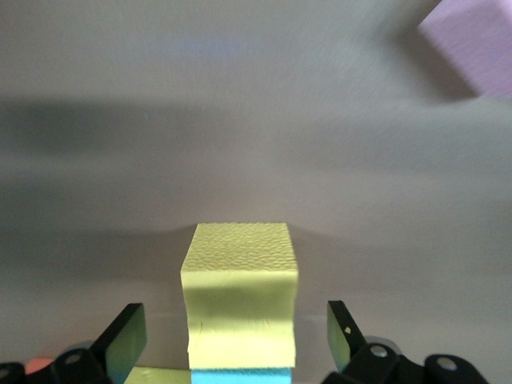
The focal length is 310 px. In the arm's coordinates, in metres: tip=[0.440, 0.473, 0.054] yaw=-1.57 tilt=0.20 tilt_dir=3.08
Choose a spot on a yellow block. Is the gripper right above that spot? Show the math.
Yellow block: pixel (238, 270)
Going straight down, the gripper lands at: (237, 305)
Error right in the image ~ 0.002 m
Error up in the image ~ 0.026 m
Image right, in the arm's axes = (cos(yaw), sin(yaw)) = (cos(-1.57), sin(-1.57)) = (0.001, -1.000)
Image up, in the arm's axes = (-sin(yaw), cos(yaw)) = (1.000, 0.001)
Move = error right * image right + error up * image up = 0.002 * (0.001, -1.000) + 0.026 * (1.000, 0.001) = (0.026, -0.002) m
New position = tip + move = (0.440, 0.473) + (0.026, -0.002) = (0.466, 0.471) m
Length of the move = sqrt(0.026**2 + (-0.002)**2) = 0.026 m
Lined up (within 0.02 m)? 0.026 >= 0.02, so no
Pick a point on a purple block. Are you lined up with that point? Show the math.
Purple block: pixel (470, 31)
Going straight down, the gripper lands at: (237, 305)
Error right in the image ~ 0.134 m
Error up in the image ~ 0.140 m
Image right, in the arm's axes = (cos(yaw), sin(yaw)) = (cos(-1.57), sin(-1.57)) = (0.001, -1.000)
Image up, in the arm's axes = (-sin(yaw), cos(yaw)) = (1.000, 0.001)
Move = error right * image right + error up * image up = 0.134 * (0.001, -1.000) + 0.140 * (1.000, 0.001) = (0.140, -0.134) m
New position = tip + move = (0.440, 0.473) + (0.140, -0.134) = (0.580, 0.339) m
Length of the move = sqrt(0.140**2 + (-0.134)**2) = 0.194 m
Lined up (within 0.02 m)? 0.194 >= 0.02, so no
